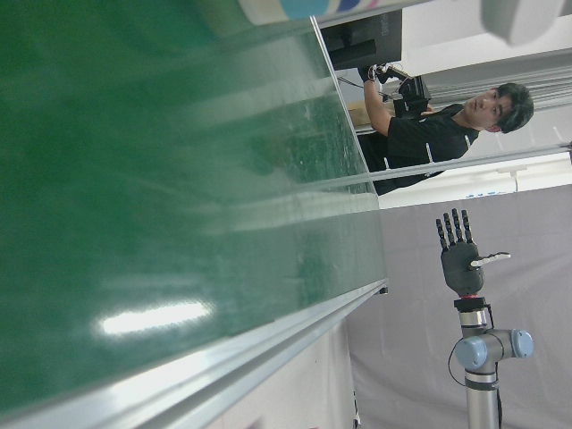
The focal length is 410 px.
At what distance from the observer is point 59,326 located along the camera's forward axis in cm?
6.8

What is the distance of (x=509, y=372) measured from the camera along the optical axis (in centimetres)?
149.2

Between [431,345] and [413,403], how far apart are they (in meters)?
0.23

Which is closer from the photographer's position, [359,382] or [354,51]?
[354,51]

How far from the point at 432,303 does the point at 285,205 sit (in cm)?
152.7

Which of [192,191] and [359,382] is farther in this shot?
[359,382]

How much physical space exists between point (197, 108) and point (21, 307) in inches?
3.05

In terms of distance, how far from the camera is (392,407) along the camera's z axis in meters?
1.59

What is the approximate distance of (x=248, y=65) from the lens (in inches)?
6.96

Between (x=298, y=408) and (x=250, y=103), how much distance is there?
2.784ft

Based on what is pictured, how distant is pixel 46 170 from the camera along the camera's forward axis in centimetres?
6.9

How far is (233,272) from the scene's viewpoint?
13.4 cm

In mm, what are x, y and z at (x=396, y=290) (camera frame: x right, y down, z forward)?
(431, 300, 1629)

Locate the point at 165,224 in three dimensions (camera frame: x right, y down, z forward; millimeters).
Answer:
(-29, 3, 99)

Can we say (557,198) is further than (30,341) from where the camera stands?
Yes

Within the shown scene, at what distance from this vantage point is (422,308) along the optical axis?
1.59 meters

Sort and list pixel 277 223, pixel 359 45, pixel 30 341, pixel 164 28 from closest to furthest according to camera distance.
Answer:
1. pixel 30 341
2. pixel 164 28
3. pixel 277 223
4. pixel 359 45

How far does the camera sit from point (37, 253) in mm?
66

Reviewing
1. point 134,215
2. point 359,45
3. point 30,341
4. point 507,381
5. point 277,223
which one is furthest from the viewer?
point 507,381

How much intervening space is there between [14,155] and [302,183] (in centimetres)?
19.6

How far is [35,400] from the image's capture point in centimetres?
6.2

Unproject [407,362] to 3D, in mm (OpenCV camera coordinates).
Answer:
(466, 572, 1591)

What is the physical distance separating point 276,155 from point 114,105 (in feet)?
0.39
